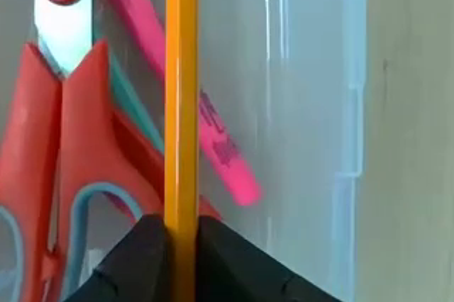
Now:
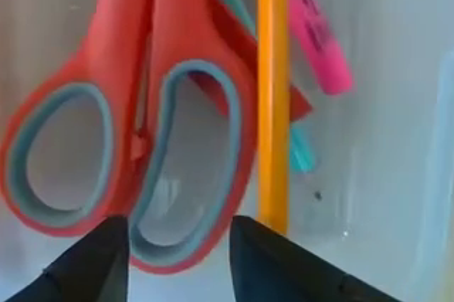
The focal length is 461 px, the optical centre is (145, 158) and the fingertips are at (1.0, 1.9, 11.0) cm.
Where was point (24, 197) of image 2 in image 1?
out of view
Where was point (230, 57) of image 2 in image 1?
[135, 178]
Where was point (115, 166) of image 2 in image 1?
[27, 285]
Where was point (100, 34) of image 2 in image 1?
[9, 160]
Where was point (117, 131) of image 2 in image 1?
[28, 249]
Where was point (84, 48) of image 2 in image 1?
out of view
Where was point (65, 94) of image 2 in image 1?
out of view
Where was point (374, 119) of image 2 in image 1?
[281, 226]
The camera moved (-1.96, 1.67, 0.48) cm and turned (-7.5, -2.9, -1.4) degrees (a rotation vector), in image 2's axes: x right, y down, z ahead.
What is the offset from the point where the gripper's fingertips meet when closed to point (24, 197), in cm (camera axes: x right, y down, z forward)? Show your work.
Match in image 1: out of view, so can't triangulate
Depth ≈ 13.3 cm
Right of the camera = (x − centre x) × depth / focal length = (24 − 145) × 13.3 / 461 = -3.5 cm
Down from the camera = (y − centre y) × depth / focal length = (197 − 158) × 13.3 / 461 = 1.1 cm
From the fingertips = (right, down, depth) − fingertips = (-3.5, 1.1, 13.3) − (1.0, 1.9, 11.0) = (-4.5, -0.8, 2.3) cm
Would the fingertips close on that exact spot? no
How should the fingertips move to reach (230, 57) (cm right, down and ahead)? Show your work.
Match in image 1: (135, 178)
Lens distortion: small
Corrected for the turn = (135, 178) rotated by (7.5, 2.9, 1.4) degrees = (159, 118)
Shift in x = 159 − 230 = -71 px
Pixels from centre = 159 − 145 = 14 px
Depth = (focal length × move right − pixels from centre × move ahead) / shift = (461 × (-1.96) − 14 × 0.48) / (-71) = (-903.56 − 6.72) / (-71) = -910.28 / (-71) = 12.8 cm
Right of the camera = (x − centre x) × depth / focal length = (230 − 145) × 12.8 / 461 = 2.4 cm
Down from the camera = (y − centre y) × depth / focal length = (57 − 158) × 12.8 / 461 = -2.8 cm
From the fingertips = (right, down, depth) − fingertips = (2.4, -2.8, 12.8) − (1.0, 1.9, 11.0) = (1.4, -4.7, 1.8) cm
Would the fingertips close on that exact spot? no
